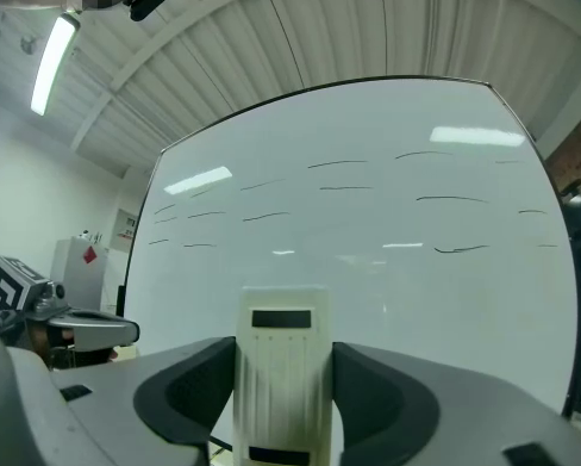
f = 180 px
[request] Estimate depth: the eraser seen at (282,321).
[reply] 8.6 centimetres
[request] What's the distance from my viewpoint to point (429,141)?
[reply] 29.2 centimetres
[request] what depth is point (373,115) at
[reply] 35.6 centimetres
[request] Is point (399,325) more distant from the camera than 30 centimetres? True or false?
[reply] false
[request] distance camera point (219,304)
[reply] 31.8 centimetres
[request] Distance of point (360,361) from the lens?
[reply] 6.0 centimetres
